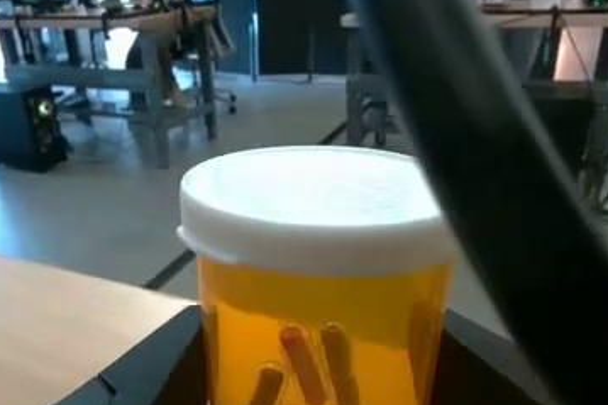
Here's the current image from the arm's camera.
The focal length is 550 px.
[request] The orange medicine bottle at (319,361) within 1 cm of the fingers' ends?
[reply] no
